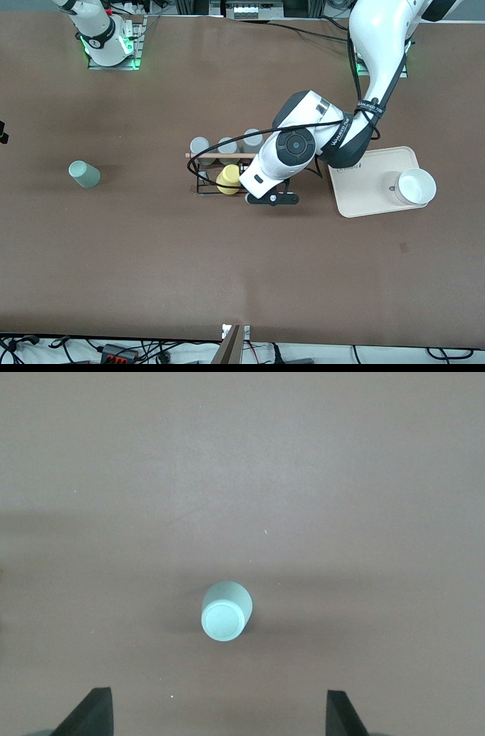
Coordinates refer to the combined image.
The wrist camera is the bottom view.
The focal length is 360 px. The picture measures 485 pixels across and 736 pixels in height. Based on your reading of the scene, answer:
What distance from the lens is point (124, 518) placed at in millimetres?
540

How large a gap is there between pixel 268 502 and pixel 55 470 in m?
0.315

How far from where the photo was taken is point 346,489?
1.716 feet

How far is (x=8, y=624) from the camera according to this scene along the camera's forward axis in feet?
1.853

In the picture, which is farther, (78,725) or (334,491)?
(334,491)

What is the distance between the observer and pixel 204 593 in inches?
21.61

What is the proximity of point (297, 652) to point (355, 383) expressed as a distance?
397 mm

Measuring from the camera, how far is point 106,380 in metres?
0.519

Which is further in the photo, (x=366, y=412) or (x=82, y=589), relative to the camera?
(x=82, y=589)

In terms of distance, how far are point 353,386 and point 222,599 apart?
34.5cm

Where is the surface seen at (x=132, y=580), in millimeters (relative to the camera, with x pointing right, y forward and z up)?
(-166, 550, -41)

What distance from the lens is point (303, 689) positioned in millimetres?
559

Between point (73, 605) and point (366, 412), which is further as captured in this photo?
point (73, 605)

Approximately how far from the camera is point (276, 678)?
0.559 m

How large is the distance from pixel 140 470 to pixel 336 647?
395 mm

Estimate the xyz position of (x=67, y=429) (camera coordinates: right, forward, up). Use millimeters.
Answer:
(-251, 529, 179)

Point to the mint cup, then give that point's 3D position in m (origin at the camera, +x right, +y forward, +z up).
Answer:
(225, 612), at (-0.022, 0.466, -0.076)

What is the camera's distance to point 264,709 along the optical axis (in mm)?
565
